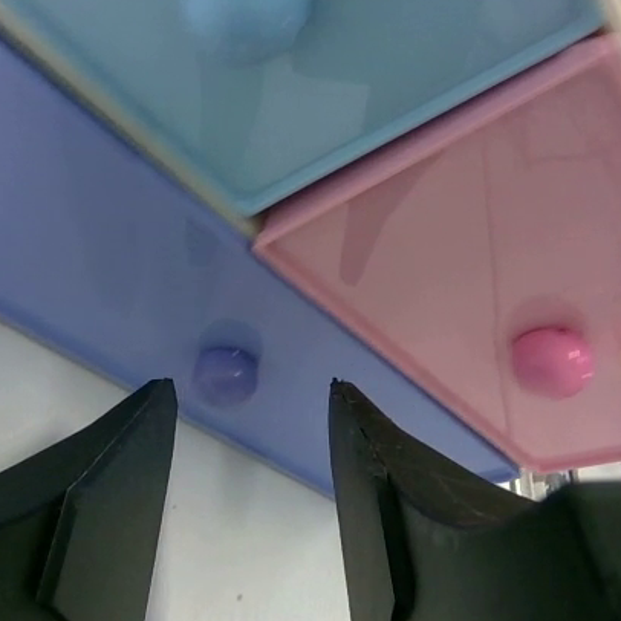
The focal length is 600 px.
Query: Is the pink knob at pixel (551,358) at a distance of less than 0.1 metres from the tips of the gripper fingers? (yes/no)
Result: Yes
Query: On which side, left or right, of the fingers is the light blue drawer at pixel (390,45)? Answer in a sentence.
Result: The light blue drawer at pixel (390,45) lies to the gripper's right.
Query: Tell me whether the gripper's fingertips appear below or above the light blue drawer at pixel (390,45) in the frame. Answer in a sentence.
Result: The gripper's fingertips appear below the light blue drawer at pixel (390,45) in the frame.
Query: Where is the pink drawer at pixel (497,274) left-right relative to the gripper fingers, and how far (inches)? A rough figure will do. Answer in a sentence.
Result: The TCP must translate sideways to align with the pink drawer at pixel (497,274), by 2 inches to the right.
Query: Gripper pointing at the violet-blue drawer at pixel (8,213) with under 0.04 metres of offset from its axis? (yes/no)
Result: No
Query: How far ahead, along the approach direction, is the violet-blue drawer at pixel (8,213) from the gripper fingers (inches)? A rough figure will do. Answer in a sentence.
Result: Ignoring sideways offset, the violet-blue drawer at pixel (8,213) is ahead of the fingertips along the tool axis by 1 inch.
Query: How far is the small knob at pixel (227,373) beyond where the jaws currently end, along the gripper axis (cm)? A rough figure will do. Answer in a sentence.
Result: Counting only the direction the gripper points, the small knob at pixel (227,373) is ahead of the jaw tips by 2 centimetres.
